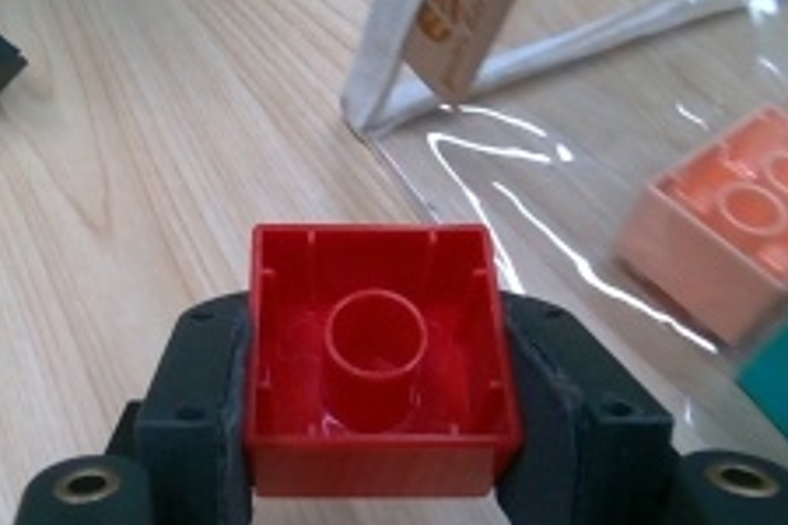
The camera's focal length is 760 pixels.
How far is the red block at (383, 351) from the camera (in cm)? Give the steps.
Physical size ~ 3.1 cm
Endpoints: (383, 229), (383, 495)
Size in the image = 495 - 229 = 266 px
Depth = focal length * physical size / size in the image = 760 * 3.1 / 266 = 8.9 cm
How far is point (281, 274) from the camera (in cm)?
9.7
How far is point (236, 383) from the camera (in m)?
0.081
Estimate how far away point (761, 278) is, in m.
0.136
